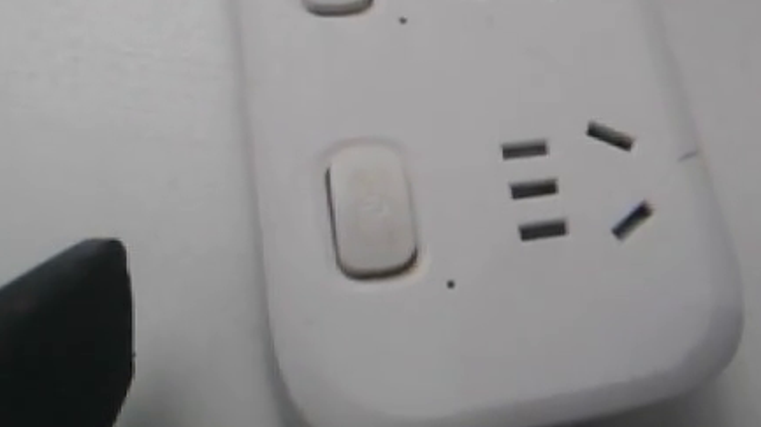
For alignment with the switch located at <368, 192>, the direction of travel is left.
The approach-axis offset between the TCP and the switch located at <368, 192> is 0.6 cm.
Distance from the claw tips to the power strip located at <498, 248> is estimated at 1.3 cm.
